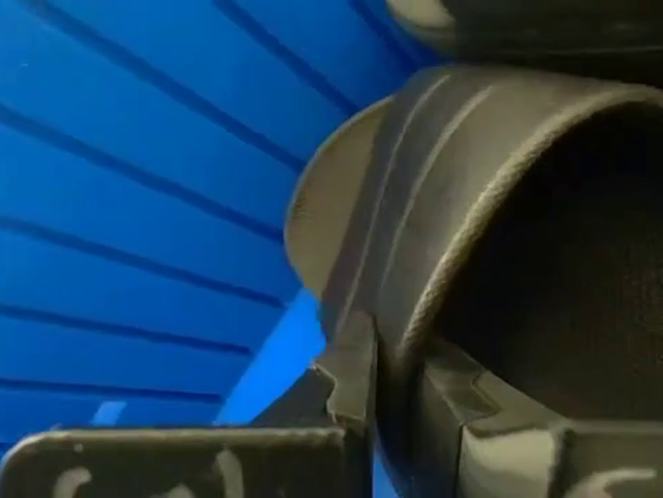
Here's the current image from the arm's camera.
How far from the camera would you say the point at x=372, y=332 is?
A. 90 mm
B. 55 mm
C. 146 mm
D. 34 mm
A. 90 mm
What's the range from the camera to the point at x=265, y=44?
A. 75 mm
B. 22 mm
C. 41 mm
D. 138 mm
D. 138 mm
How far back from the lens is the point at x=180, y=278?
A. 246 mm
B. 167 mm
B. 167 mm
please estimate depth for the point at x=104, y=187
A. 71 mm
B. 136 mm
B. 136 mm
